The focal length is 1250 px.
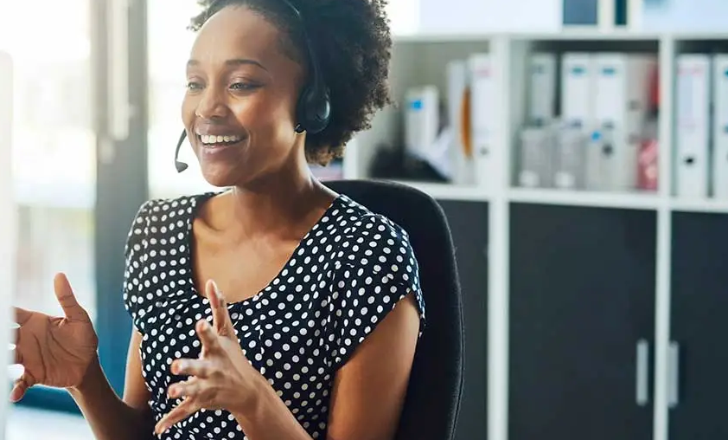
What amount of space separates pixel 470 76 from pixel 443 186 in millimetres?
295

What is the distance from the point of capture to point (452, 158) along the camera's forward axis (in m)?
3.31

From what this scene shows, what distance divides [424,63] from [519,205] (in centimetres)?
54

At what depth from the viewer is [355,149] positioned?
3.33m

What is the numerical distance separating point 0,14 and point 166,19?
0.84 metres

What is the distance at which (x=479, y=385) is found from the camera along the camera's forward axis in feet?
10.5

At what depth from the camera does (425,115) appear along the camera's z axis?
10.9 feet

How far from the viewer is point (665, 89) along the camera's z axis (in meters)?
3.02

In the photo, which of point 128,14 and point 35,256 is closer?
point 128,14

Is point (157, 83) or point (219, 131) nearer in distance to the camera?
point (219, 131)

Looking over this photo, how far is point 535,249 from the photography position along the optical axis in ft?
10.3

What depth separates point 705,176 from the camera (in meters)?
3.01

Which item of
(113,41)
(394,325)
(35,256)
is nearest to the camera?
(394,325)

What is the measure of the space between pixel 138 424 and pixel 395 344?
35 centimetres

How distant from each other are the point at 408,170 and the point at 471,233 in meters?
0.28

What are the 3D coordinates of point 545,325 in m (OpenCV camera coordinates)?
(0.45, 0.26, 3.15)

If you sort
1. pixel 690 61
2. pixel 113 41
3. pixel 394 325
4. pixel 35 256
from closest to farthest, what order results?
pixel 394 325 → pixel 690 61 → pixel 113 41 → pixel 35 256

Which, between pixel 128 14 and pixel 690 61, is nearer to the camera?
pixel 690 61

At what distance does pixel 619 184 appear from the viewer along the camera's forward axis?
313cm

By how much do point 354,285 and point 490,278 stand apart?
6.02ft

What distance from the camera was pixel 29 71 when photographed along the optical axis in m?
4.74

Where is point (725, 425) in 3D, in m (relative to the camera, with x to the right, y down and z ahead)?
(0.84, 0.48, 2.95)

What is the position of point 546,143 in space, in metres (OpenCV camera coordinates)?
(0.46, -0.19, 3.20)
